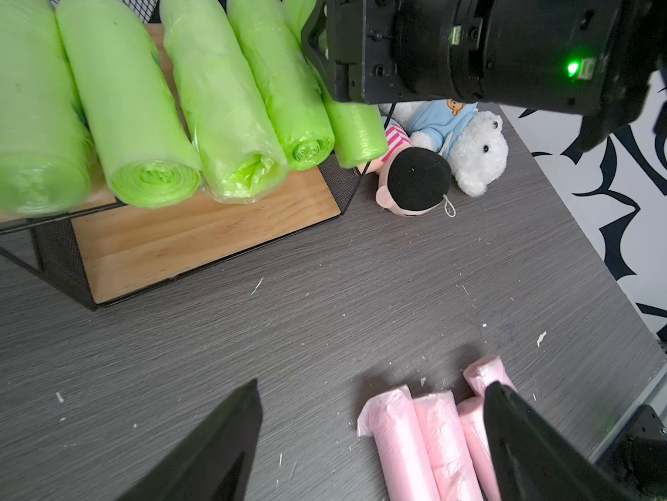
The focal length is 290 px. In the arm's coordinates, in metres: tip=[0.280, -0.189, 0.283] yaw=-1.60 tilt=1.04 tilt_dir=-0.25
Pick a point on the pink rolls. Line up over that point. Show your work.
Pink rolls: at (416, 439)
Going straight down, the gripper lands at: (283, 416)
Gap right in the picture ≈ 0.137 m
Gap up in the picture ≈ -0.021 m
Picture right, in the arm's axes = (cos(yaw), sin(yaw)) = (cos(-1.60), sin(-1.60)) = (-0.029, -1.000)
Picture up, in the arm's axes = (-sin(yaw), cos(yaw)) = (1.000, -0.029)
Move = gap right × picture right + gap up × picture up = 0.137 × (-0.029, -1.000) + (-0.021) × (1.000, -0.029) = (-0.025, -0.136) m
Target = tip + move = (0.280, -0.189) + (-0.025, -0.136) = (0.255, -0.325) m
Distance to move = √((-0.025)² + (-0.136)²) = 0.138 m
Already lined up (within 0.02 m)? 0.138 ≥ 0.02, so no
